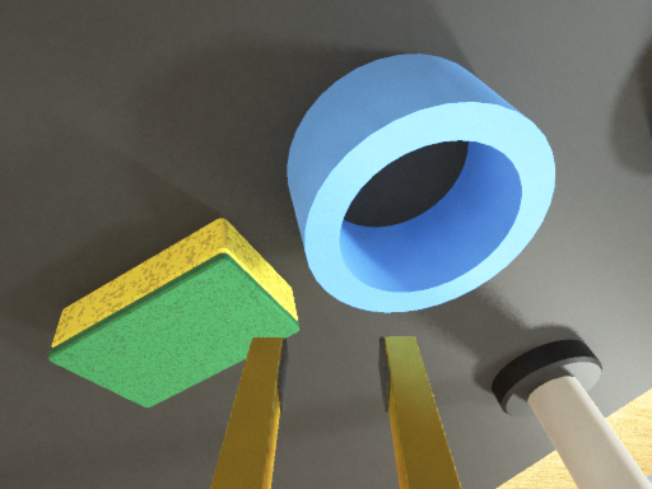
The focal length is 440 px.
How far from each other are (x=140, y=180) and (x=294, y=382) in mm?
191

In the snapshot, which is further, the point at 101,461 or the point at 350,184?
the point at 101,461

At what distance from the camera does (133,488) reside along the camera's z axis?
37.3 cm

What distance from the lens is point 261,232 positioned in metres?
0.220

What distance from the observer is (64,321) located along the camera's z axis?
0.707 ft

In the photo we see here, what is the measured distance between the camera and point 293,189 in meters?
0.184

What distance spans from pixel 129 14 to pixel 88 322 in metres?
0.135

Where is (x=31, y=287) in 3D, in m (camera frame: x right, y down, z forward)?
(-0.144, 0.021, 0.213)

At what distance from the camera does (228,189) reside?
200 mm

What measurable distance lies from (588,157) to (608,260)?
0.333 feet

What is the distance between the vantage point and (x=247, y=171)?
0.196 meters

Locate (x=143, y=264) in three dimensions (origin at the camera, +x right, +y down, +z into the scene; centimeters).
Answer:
(-9.0, 1.0, 21.4)

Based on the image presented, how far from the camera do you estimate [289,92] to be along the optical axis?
0.176 meters

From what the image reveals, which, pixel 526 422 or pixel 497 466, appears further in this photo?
pixel 497 466

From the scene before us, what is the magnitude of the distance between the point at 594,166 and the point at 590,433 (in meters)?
0.206

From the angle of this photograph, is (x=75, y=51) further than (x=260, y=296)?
No

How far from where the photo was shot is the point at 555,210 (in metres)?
0.255
